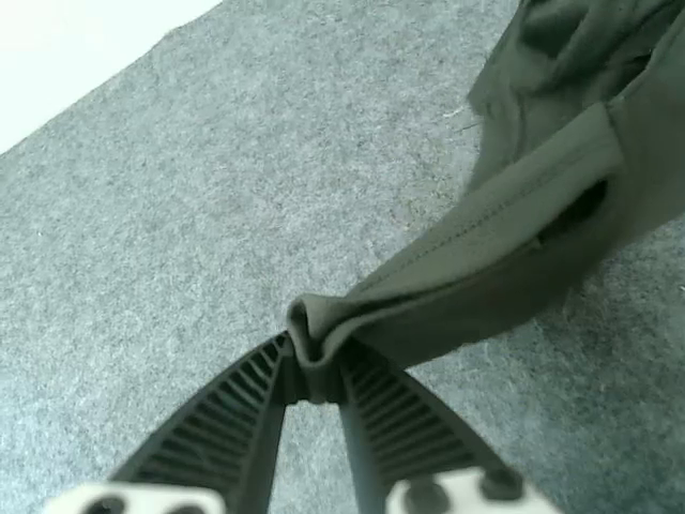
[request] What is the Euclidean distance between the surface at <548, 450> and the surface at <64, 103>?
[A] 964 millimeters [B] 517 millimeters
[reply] B
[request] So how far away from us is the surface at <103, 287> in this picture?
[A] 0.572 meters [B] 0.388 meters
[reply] B
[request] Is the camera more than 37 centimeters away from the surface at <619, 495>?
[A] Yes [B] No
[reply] B
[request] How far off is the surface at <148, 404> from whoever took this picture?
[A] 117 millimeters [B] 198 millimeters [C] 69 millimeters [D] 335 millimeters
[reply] D
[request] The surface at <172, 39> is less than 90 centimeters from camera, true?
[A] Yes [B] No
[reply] A
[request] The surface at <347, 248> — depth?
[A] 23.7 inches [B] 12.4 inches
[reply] B
